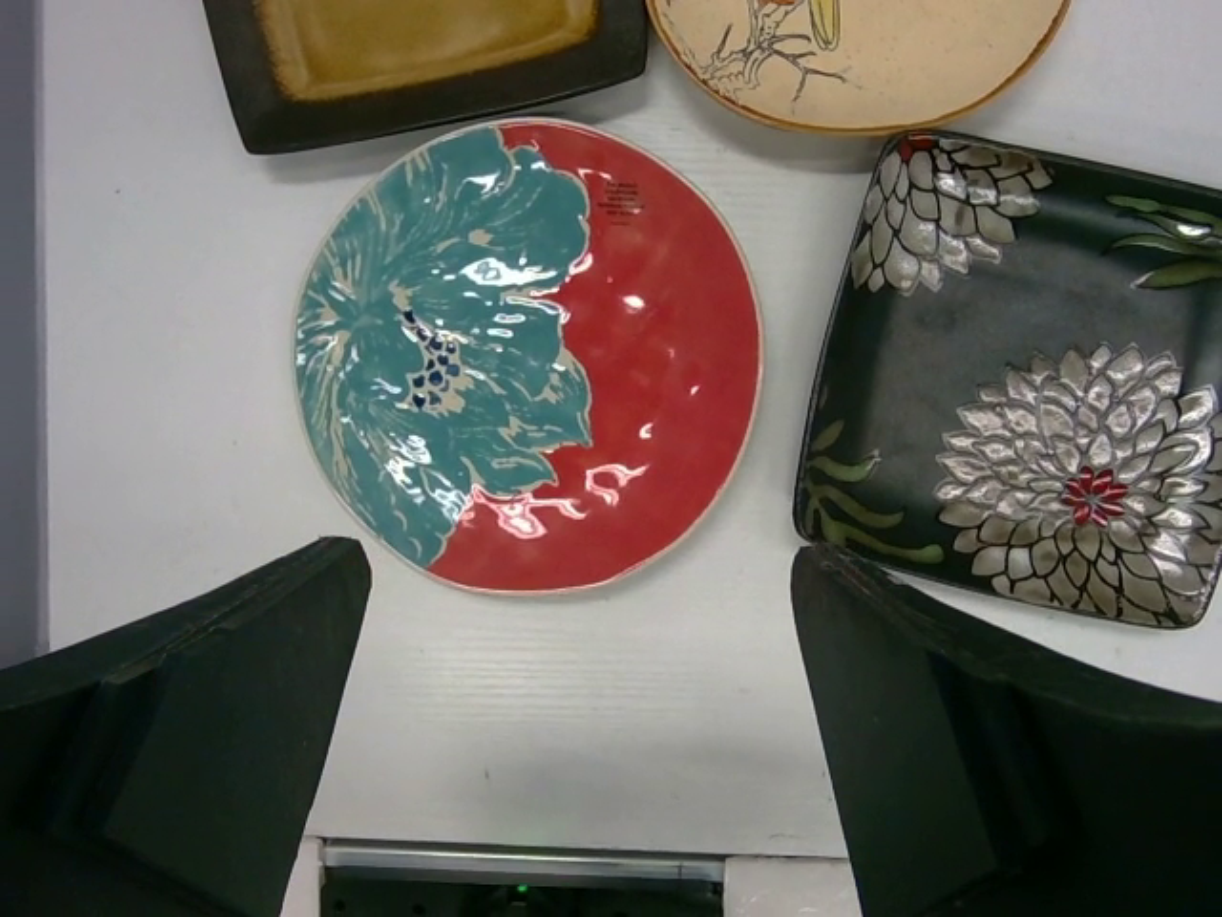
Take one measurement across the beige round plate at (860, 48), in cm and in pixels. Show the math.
Actual size ≈ 14.8 cm
Opposite edges: (686, 68), (1026, 68)
Apparent size = 1026 - 686 = 340 px
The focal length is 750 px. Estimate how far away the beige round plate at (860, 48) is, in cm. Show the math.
Depth = focal length × actual size / apparent size = 750 × 14.8 / 340 = 32.6 cm
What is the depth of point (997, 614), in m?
0.35
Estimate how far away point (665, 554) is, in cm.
36.1
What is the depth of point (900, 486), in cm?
34.2
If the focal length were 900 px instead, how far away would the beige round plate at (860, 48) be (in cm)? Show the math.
Depth = focal length × actual size / apparent size = 900 × 14.8 / 340 = 39.2 cm
